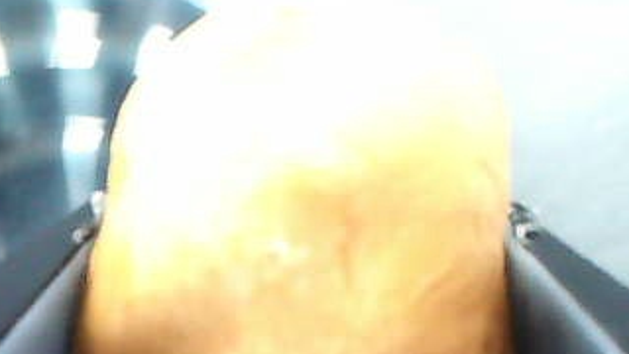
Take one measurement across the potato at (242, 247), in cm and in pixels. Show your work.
True size: about 5.1 cm
Edges: (95, 247), (506, 247)
Size in pixels = 506 - 95 = 411 px
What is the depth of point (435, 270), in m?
0.100
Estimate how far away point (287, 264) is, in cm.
9.2
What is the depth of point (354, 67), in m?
0.104
